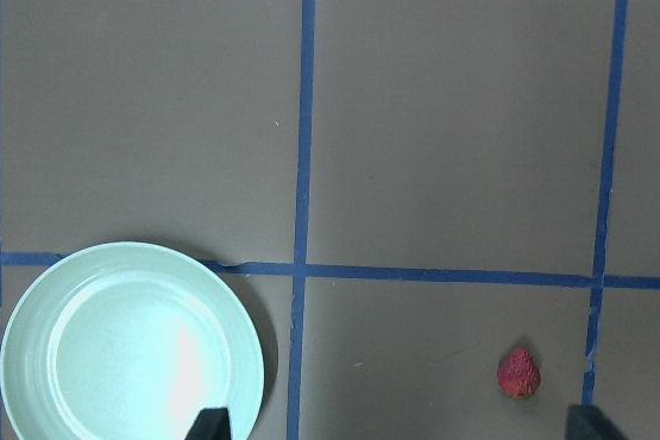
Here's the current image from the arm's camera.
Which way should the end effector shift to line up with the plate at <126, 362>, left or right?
Left for the plate at <126, 362>.
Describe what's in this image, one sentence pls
A pale mint-green plate and a small red strawberry sit on a grey surface marked with a grid of blue tape lines, with dark gripper tips showing at the bottom edge.
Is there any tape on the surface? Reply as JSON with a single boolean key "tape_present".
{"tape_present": true}
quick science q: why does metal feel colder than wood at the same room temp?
Metal conducts heat away from your skin faster than wood does.
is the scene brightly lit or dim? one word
Dim
